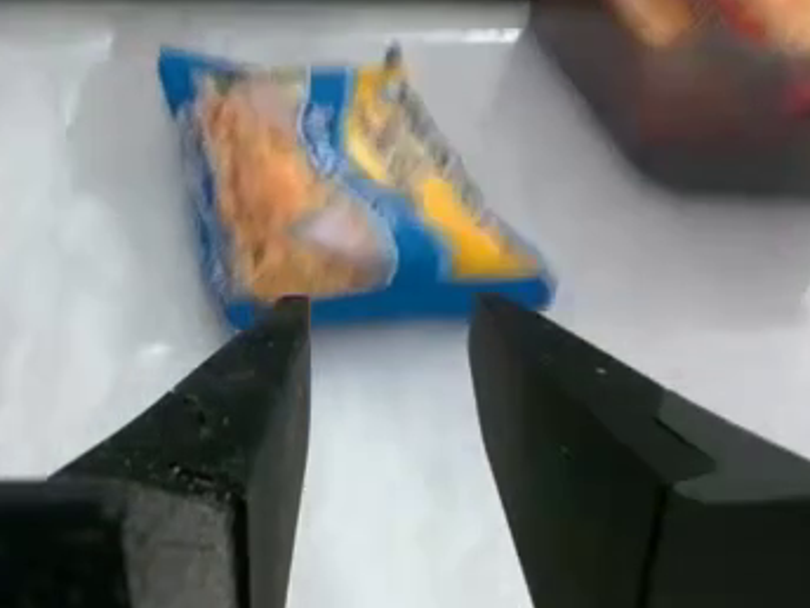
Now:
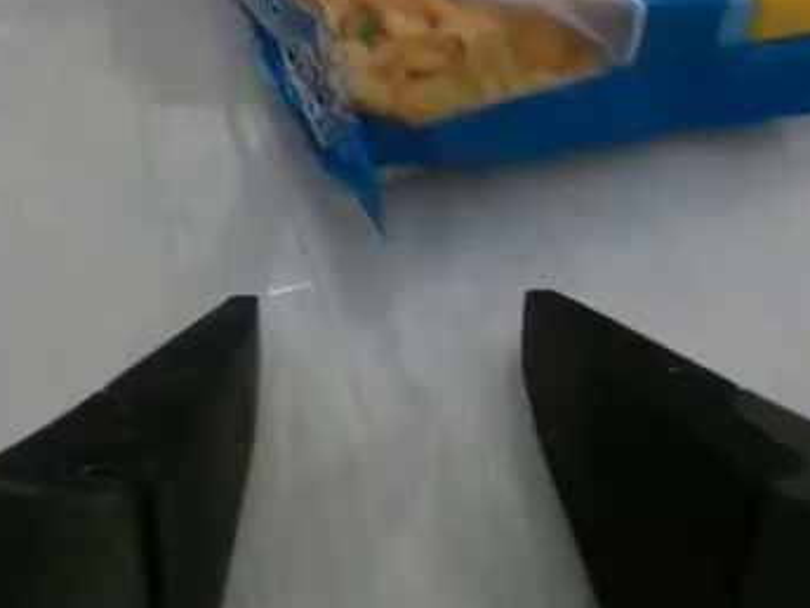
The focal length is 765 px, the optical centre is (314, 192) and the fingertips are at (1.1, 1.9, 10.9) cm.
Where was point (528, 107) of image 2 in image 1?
[334, 302]
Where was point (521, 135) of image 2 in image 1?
[330, 315]
